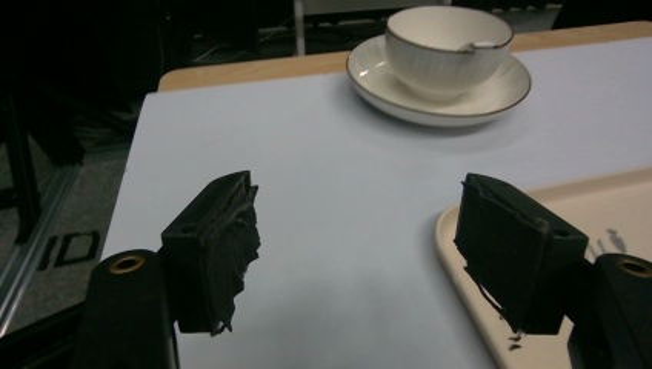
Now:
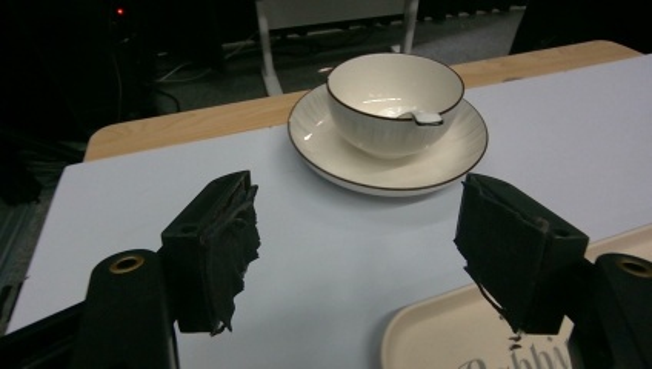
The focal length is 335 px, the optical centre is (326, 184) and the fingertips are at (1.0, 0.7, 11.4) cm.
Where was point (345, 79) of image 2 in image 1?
[403, 24]
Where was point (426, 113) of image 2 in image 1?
[481, 42]
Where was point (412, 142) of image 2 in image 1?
[464, 75]
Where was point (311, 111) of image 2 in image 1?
[364, 59]
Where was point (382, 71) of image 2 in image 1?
[436, 21]
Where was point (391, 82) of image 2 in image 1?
[444, 29]
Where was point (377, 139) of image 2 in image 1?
[432, 72]
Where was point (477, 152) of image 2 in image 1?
[520, 95]
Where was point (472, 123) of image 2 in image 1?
[515, 74]
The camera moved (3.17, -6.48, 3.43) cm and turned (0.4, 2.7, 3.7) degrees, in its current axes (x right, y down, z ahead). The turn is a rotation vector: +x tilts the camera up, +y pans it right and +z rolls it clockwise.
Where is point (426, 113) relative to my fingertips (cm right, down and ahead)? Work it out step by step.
Match in image 1: (481, 42)
Lens distortion: small
Without the rotation = (481, 42) rotated by (-0.4, -2.7, -3.7) degrees = (453, 39)
Disparity in y = 39 − 113 = -74 px
Pixels from centre = 39 − 184 = -145 px
Depth = (focal length × move down − pixels from centre × move ahead) ÷ disparity = (335 × (-6.48) − (-145) × 3.43) ÷ (-74) = (-2170.8 − (-497.35)) ÷ (-74) = -1673.45 ÷ (-74) = 22.6 cm
Right of the camera = (x − centre x) × depth ÷ focal length = (426 − 326) × 22.6 ÷ 335 = 6.7 cm
Down from the camera = (y − centre y) × depth ÷ focal length = (113 − 184) × 22.6 ÷ 335 = -4.8 cm
From the fingertips = (right, down, depth) − fingertips = (6.7, -4.8, 22.6) − (1.0, 0.7, 11.4) = (5.7, -5.5, 11.2) cm
Between the fingers? no
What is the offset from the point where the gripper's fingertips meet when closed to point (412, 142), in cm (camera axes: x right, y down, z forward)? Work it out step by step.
Match in image 1: (464, 75)
Lens distortion: small
Without the rotation = (464, 75) rotated by (-0.4, -2.7, -3.7) degrees = (439, 71)
Disparity in y = 71 − 142 = -71 px
Pixels from centre = 71 − 184 = -113 px
Depth = (focal length × move down − pixels from centre × move ahead) ÷ disparity = (335 × (-6.48) − (-113) × 3.43) ÷ (-71) = (-2170.8 − (-387.59)) ÷ (-71) = -1783.21 ÷ (-71) = 25.1 cm
Right of the camera = (x − centre x) × depth ÷ focal length = (412 − 326) × 25.1 ÷ 335 = 6.4 cm
Down from the camera = (y − centre y) × depth ÷ focal length = (142 − 184) × 25.1 ÷ 335 = -3.1 cm
From the fingertips = (right, down, depth) − fingertips = (6.4, -3.1, 25.1) − (1.0, 0.7, 11.4) = (5.4, -3.8, 13.7) cm
Between the fingers? no
